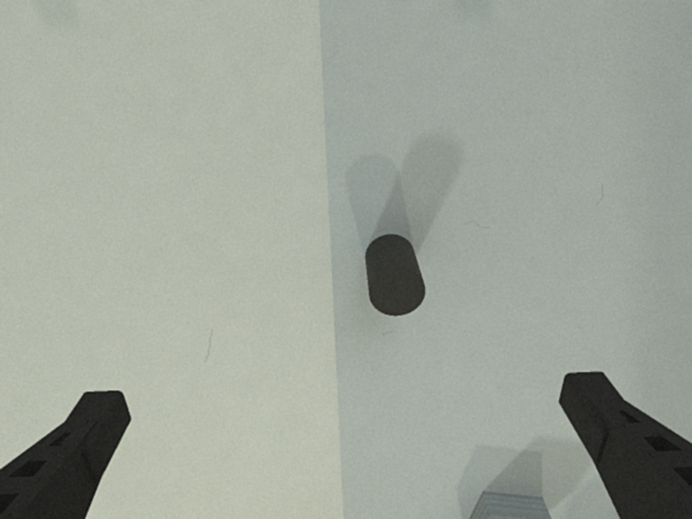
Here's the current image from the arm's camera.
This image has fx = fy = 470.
Give the depth of the cap seen at <394, 276> relative to the camera. Report lengths in cm. Reply in plain English.
Answer:
It's about 14.7 centimetres away.
how far is it the spot at pixel <156, 94> to the cap seen at <394, 276>
Report lengths in cm. Reply in plain English.
Answer:
Just about 9.2 centimetres.
What's the camera-distance offset of the spot at pixel <520, 344> beyond the spot at pixel <411, 173>? Report lengths in cm. Reply in plain English.
Answer:
Something like 3.6 centimetres.
How far is the spot at pixel <533, 434> from where the picture was taken? Report lengths in cm. Reply in plain English.
Answer:
I'd say 21.8 centimetres.
Could you figure out which of the spot at pixel <156, 94> and the spot at pixel <451, 235> is farther away? Reply in plain English.
Answer:
Farther: the spot at pixel <451, 235>
Tell me the distance between the camera and the spot at pixel <439, 291>. Report lengths in cm. Reply in plain English.
Answer:
About 17.9 centimetres.
Estimate how far from the lens the spot at pixel <51, 218> is. Report lengths in cm. Reply in plain English.
Answer:
Looks like 16.3 centimetres.
